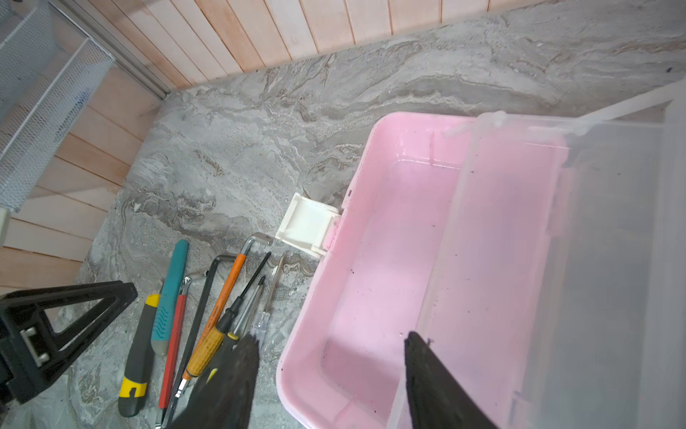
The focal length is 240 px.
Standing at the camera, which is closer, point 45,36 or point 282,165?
point 282,165

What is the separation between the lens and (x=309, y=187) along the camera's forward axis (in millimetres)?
347

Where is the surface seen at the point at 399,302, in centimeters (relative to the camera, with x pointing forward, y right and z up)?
(24.5, 7.5, -8.8)

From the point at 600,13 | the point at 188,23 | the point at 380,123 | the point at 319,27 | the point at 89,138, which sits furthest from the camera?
the point at 89,138

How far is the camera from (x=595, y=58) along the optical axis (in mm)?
261

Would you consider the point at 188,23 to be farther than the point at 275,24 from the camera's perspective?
Yes

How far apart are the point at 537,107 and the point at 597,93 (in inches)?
1.96

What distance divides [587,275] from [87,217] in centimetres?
86.5

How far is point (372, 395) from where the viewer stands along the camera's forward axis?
0.225 meters

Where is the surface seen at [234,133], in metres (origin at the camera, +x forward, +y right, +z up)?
(0.463, -0.176, 0.139)

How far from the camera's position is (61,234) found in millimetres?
530

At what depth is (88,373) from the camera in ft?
1.249

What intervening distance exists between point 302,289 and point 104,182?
0.618 metres

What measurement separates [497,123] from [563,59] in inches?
7.84

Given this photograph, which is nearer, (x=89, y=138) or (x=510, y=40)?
(x=510, y=40)

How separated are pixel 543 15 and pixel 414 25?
6.83 inches

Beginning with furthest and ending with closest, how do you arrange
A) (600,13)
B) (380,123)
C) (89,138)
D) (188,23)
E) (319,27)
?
(89,138) > (188,23) > (319,27) > (600,13) > (380,123)

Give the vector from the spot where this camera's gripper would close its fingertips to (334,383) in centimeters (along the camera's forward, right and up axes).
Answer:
(14.6, 0.9, -11.2)

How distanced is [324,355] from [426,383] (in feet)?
0.678

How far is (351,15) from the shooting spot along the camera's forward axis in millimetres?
415

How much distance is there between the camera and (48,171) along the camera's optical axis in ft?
1.667

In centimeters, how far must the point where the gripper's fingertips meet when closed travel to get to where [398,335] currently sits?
17.0

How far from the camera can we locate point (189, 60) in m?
0.575

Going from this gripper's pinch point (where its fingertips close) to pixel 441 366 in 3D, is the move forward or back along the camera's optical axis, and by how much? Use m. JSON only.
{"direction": "back", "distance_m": 0.021}

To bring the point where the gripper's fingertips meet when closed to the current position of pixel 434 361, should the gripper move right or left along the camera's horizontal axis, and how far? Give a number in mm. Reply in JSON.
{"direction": "right", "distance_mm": 35}

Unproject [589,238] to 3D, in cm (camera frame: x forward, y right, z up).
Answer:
(20.7, 22.8, -2.3)

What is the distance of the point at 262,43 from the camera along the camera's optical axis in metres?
0.498
